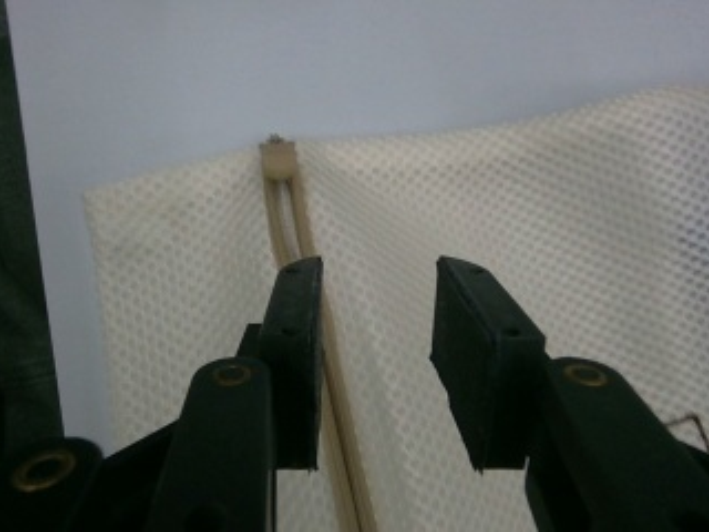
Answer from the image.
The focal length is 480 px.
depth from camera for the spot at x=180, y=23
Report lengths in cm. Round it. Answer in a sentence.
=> Measured from the camera, the spot at x=180, y=23 is 18 cm away.
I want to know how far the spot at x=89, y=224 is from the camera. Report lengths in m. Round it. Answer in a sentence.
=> From the viewpoint of this photo, the spot at x=89, y=224 is 0.16 m away.
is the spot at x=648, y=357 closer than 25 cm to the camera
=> yes
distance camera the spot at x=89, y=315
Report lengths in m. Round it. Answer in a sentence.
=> The estimated depth of the spot at x=89, y=315 from the camera is 0.15 m.
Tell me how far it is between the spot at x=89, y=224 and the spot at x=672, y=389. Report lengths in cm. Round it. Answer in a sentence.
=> A straight line from the spot at x=89, y=224 to the spot at x=672, y=389 would be 21 cm long.
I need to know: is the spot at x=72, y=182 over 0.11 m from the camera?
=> yes
